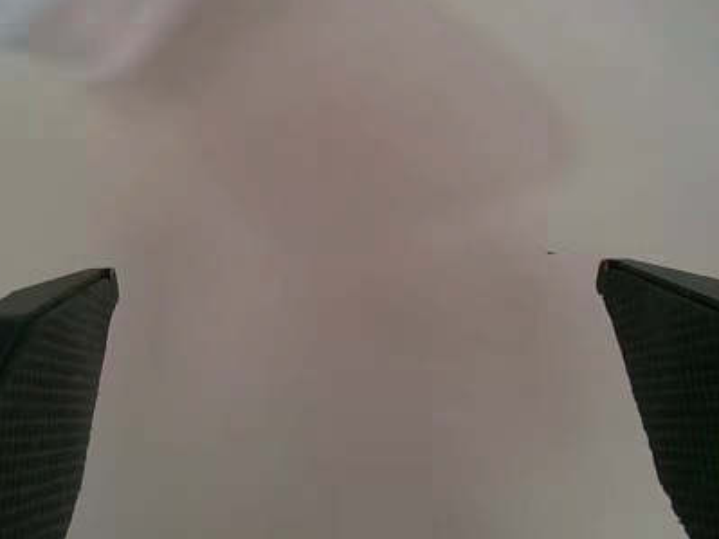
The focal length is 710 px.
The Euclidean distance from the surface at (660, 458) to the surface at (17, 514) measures 73 millimeters.
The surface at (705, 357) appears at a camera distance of 79 millimeters.
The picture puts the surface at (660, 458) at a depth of 90 millimeters.
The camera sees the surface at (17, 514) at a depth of 67 millimeters.
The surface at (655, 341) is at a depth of 90 millimeters.
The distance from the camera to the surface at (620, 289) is 98 millimeters.
